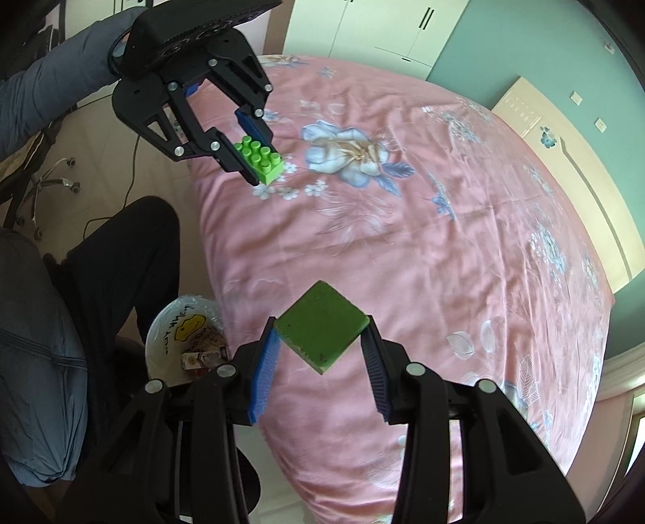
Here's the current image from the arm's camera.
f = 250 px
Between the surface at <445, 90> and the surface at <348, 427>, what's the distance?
1688 mm

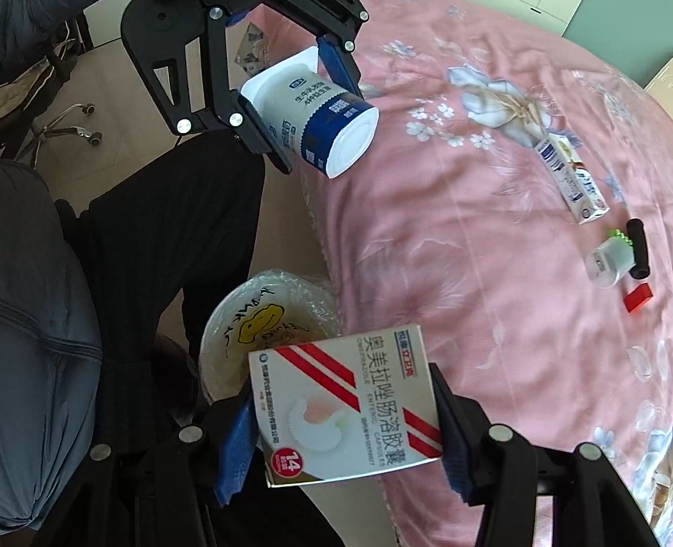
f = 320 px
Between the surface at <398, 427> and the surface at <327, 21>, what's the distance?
209 mm

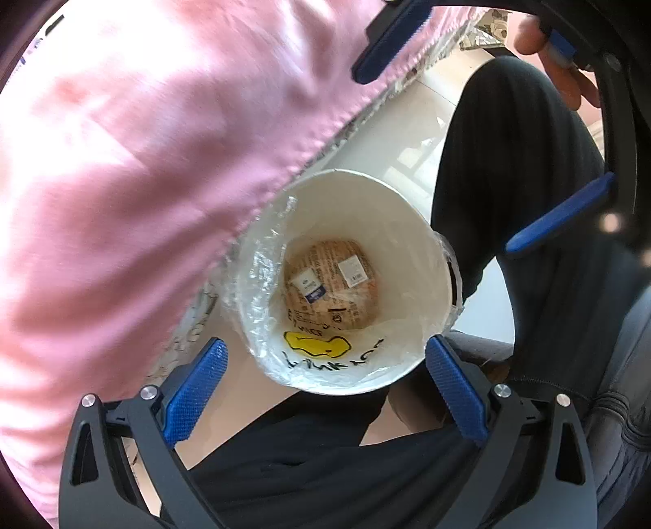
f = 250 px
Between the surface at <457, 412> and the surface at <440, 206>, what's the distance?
299 mm

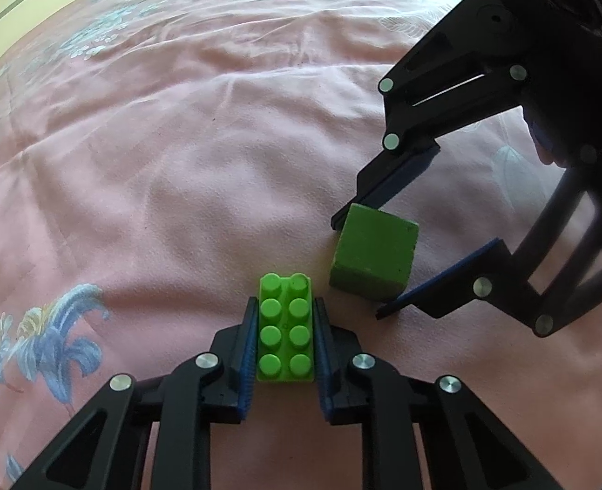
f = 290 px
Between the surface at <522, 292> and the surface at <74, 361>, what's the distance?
182 mm

